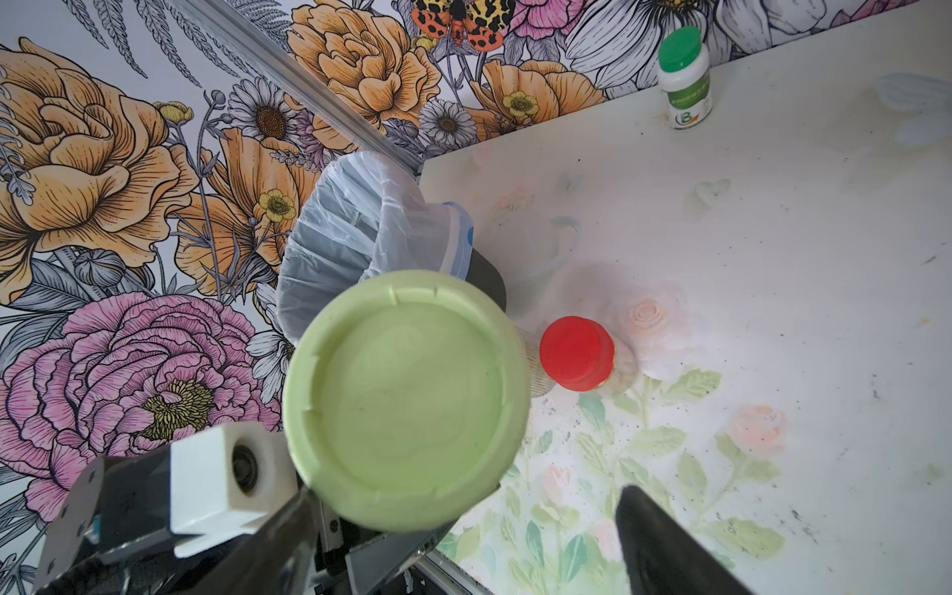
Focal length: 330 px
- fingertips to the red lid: 26 centimeters
